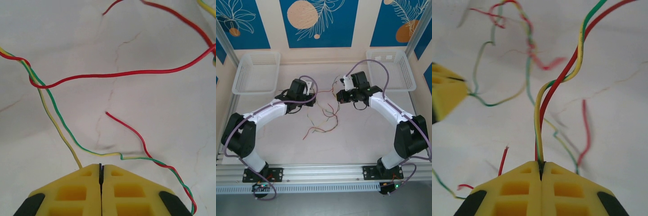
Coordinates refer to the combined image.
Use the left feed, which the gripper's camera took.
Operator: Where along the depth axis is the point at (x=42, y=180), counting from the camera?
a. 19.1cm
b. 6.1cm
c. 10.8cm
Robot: a
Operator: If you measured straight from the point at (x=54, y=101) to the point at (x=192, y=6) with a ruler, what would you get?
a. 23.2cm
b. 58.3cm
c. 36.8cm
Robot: c
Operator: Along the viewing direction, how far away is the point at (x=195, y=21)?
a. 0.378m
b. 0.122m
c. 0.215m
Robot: a
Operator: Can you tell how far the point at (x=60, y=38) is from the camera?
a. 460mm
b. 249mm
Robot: b
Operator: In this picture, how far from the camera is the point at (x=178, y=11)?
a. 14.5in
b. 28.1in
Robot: a
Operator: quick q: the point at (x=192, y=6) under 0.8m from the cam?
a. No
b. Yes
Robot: b
